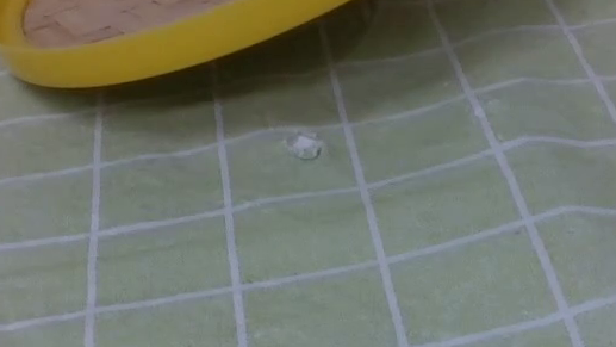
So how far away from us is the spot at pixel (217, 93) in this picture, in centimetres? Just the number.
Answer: 43.2
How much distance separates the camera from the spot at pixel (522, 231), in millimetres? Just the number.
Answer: 344
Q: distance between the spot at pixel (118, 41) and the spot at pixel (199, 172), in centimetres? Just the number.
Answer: 5.5
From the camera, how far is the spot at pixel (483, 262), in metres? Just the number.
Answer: 0.336
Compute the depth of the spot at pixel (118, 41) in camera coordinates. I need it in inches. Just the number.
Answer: 14.9
